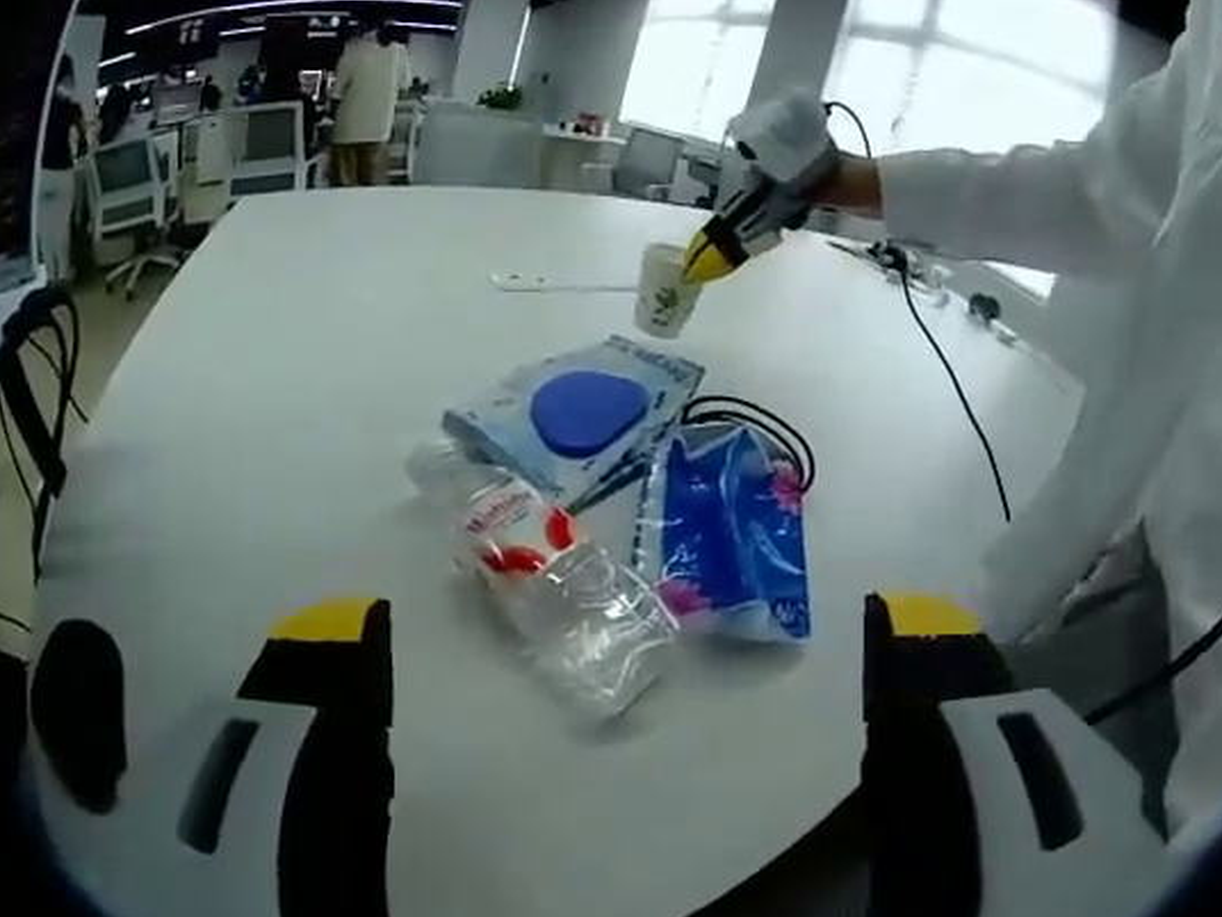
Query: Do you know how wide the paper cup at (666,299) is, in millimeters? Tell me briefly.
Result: The span of the paper cup at (666,299) from edge to edge is 59 mm.
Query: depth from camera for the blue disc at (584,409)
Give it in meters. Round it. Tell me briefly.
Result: The depth of the blue disc at (584,409) is 0.36 m.
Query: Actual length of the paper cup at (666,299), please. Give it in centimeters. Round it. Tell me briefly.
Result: The physical length of the paper cup at (666,299) comes to roughly 9 cm.
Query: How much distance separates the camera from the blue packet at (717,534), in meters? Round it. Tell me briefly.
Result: The camera is separated from the blue packet at (717,534) by 0.26 m.
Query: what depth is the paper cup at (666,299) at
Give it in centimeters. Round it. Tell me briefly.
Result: The estimated depth of the paper cup at (666,299) from the camera is 45 cm.
